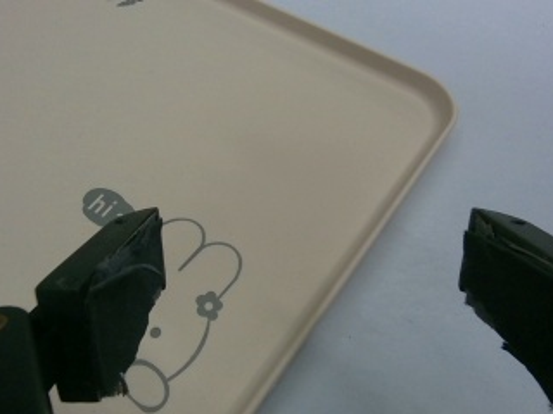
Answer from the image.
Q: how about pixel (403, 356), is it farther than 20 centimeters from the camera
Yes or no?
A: no
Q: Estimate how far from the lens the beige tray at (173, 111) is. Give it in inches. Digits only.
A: 9
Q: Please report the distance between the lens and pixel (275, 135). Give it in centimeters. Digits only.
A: 21
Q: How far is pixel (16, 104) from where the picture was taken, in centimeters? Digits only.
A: 22
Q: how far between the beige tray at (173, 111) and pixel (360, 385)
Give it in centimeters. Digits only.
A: 18
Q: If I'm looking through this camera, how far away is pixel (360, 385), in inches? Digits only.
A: 6
